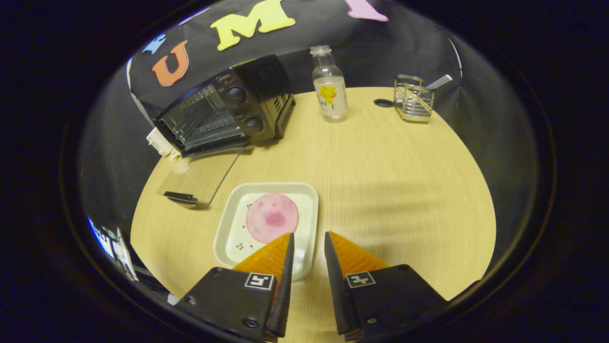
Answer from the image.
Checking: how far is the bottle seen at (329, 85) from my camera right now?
23.3 centimetres
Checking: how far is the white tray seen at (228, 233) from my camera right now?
19.5 centimetres
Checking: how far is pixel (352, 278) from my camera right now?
6.2 centimetres
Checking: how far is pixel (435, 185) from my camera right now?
16.2 centimetres
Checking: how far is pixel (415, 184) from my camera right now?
17.5 centimetres
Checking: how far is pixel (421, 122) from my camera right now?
24.7 centimetres
